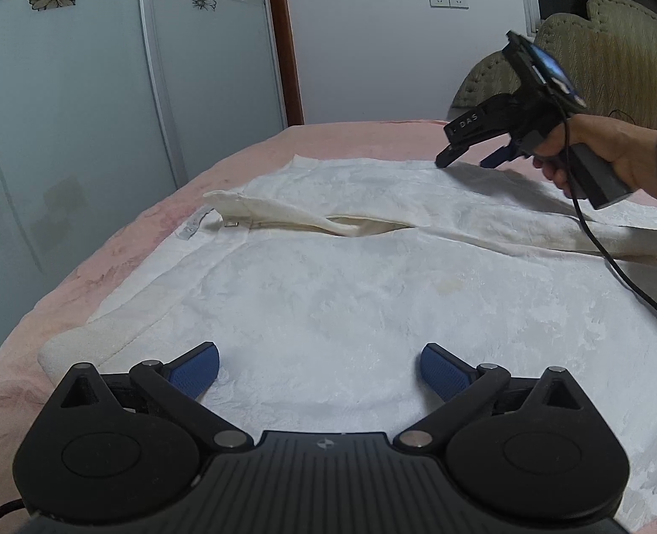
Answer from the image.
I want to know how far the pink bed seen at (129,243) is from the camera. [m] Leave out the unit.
0.279

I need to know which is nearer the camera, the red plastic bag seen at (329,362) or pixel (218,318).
not visible

